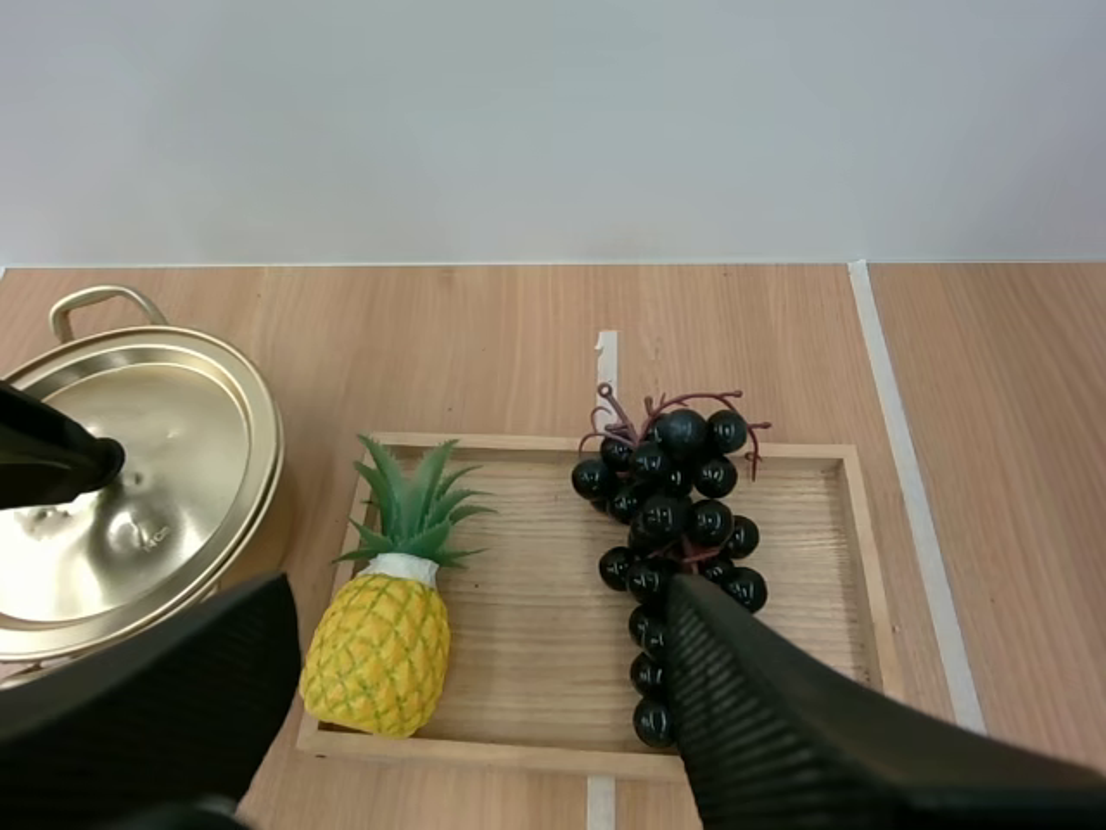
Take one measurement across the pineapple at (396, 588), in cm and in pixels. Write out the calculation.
Real size ≈ 12.2 cm
Endpoints: (361, 730), (431, 450)
Size in the image = √((431 - 361)² + (730 - 450)²) = 289 px
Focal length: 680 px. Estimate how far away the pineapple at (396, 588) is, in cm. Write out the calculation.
Depth = focal length · real size / size in the image = 680 · 12.2 / 289 = 28.7 cm
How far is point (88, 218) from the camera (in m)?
0.45
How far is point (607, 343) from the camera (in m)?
0.42
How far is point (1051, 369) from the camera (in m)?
0.39
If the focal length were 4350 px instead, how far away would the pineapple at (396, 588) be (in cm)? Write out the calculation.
Depth = focal length · real size / size in the image = 4350 · 12.2 / 289 = 183.6 cm
